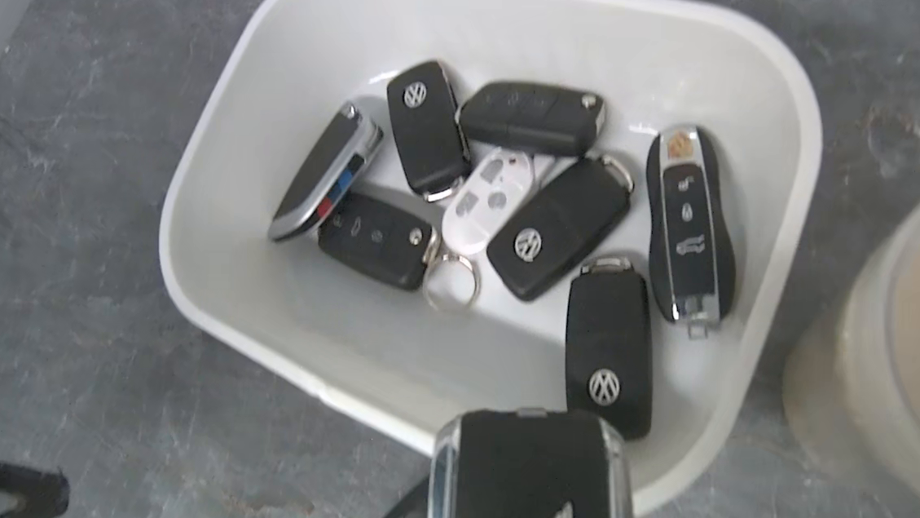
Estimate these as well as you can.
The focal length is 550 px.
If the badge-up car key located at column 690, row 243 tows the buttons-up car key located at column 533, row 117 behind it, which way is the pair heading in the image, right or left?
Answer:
Right
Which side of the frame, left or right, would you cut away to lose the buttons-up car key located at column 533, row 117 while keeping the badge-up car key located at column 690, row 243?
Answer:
Left
